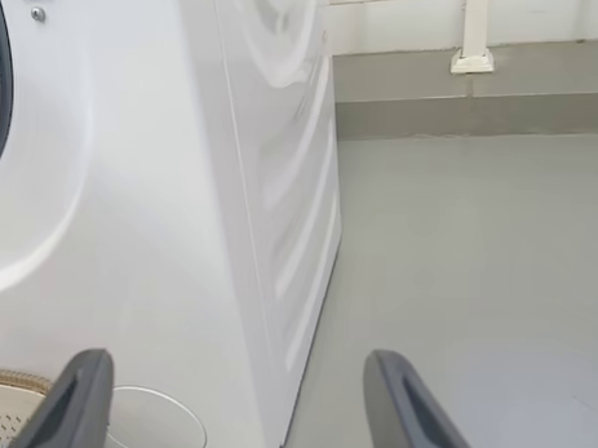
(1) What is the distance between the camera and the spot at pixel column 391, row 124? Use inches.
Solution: 45.8 inches
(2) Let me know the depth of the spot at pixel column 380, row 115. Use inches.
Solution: 45.7 inches
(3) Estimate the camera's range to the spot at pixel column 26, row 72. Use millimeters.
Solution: 395 millimeters
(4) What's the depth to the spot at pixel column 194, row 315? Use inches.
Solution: 18.1 inches
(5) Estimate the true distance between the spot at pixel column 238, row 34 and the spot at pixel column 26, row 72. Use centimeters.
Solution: 13.7 centimeters
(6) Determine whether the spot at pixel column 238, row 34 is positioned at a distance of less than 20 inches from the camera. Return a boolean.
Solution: True
